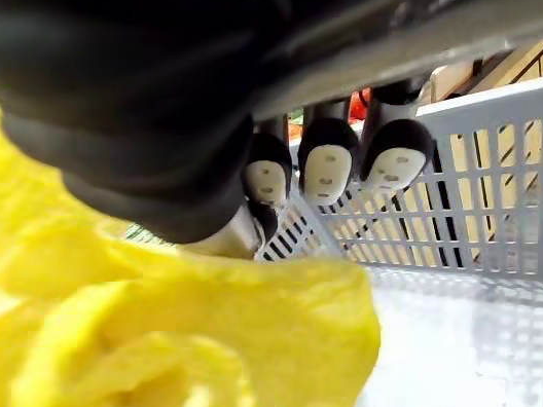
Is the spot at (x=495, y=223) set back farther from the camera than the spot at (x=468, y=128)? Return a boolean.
true
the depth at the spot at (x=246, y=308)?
around 12.4 cm
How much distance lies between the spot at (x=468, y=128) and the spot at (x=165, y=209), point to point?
around 22.8 cm
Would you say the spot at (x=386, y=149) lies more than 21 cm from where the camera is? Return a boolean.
false
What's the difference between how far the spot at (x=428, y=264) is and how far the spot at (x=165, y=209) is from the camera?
around 25.4 cm
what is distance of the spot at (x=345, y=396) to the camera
around 12.9 cm
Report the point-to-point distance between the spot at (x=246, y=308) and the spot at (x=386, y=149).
around 7.9 cm
